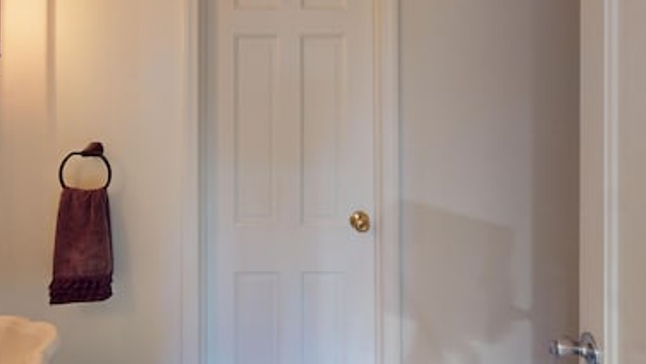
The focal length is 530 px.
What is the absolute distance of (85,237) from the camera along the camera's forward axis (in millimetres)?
1899

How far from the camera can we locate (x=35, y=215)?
6.61ft

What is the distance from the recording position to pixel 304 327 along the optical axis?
218 centimetres

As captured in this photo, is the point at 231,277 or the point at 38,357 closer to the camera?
the point at 38,357

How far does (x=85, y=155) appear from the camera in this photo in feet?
6.41

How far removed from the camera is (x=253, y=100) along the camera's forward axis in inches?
84.6

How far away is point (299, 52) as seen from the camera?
2.15 meters

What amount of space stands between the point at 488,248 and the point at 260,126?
1032mm

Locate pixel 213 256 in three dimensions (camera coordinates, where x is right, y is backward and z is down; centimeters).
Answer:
(-45, -215, 31)

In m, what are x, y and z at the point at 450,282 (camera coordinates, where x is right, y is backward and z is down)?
(0.50, -2.11, 0.39)

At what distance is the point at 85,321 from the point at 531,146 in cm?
189

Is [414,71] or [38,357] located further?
[414,71]

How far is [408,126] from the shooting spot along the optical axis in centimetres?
209

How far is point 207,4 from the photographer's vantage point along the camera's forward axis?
83.4 inches

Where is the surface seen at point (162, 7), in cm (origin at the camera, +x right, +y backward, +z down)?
(-63, -203, -68)

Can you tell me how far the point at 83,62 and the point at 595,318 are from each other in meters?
1.91

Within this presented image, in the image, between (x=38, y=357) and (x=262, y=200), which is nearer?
(x=38, y=357)

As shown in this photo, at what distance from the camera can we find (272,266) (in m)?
2.17

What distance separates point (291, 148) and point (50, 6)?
109 cm

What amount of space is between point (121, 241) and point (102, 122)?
0.47m

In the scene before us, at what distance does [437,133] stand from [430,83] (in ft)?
0.65
